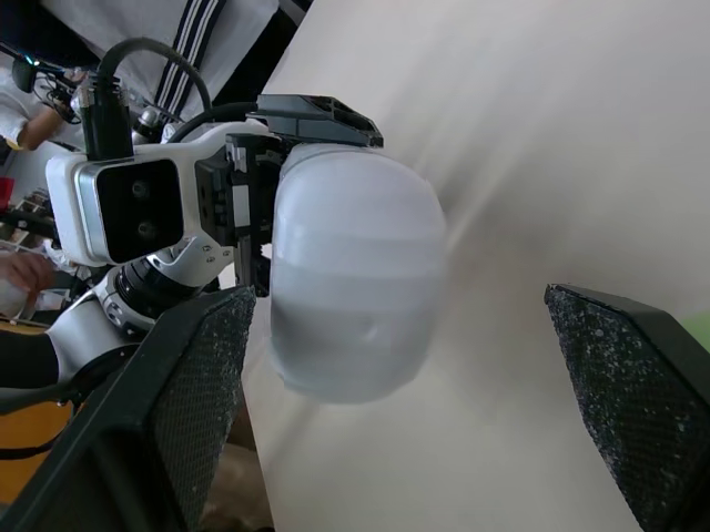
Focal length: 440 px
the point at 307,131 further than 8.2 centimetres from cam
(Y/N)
Y
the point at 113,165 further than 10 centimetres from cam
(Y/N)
Y
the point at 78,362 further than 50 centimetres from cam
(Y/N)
N
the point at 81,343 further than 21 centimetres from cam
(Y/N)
Y
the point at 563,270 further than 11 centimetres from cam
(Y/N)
Y
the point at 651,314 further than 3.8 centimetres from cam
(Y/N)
Y
